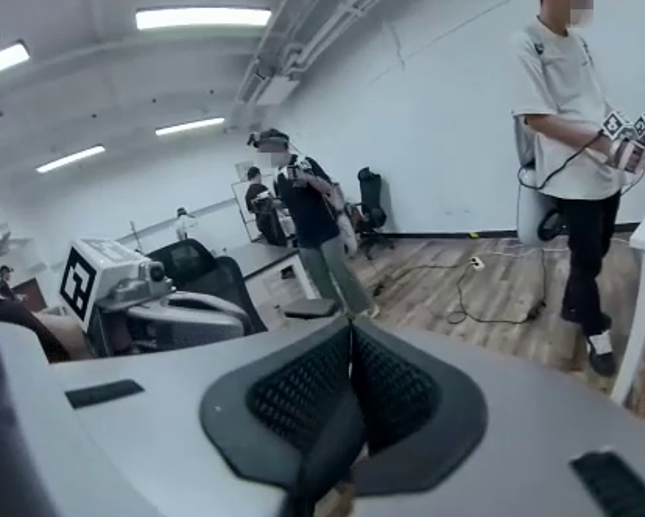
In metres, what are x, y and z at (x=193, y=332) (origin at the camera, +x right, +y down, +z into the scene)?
(-0.104, 0.062, 0.187)

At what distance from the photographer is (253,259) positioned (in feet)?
5.498

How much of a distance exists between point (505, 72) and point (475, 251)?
1722 mm

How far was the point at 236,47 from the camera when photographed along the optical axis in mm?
2516

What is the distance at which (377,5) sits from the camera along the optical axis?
1.738m

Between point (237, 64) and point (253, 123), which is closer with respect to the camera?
point (237, 64)

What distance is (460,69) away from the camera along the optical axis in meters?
1.531

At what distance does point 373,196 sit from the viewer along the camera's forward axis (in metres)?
3.116

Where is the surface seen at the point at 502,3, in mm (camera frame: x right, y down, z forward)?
(1458, -2052, 881)

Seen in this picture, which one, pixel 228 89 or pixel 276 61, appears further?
pixel 228 89

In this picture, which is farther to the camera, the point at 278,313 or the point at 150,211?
the point at 150,211

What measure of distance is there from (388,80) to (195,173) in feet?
14.613

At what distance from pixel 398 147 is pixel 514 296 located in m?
2.128

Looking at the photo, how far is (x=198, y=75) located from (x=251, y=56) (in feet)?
3.253

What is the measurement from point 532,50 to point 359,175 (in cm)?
285.7

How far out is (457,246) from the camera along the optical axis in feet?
7.634

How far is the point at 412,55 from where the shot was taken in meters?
1.813

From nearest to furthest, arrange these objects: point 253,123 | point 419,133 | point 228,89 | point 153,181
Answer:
point 419,133 → point 228,89 → point 153,181 → point 253,123

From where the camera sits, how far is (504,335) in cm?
111.5

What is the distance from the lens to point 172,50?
2.146m

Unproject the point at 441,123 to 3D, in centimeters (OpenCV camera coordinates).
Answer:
(123.0, -137.2, 198.7)

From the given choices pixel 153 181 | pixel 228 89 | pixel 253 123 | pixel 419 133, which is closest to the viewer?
pixel 419 133

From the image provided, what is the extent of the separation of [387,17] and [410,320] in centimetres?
316.6
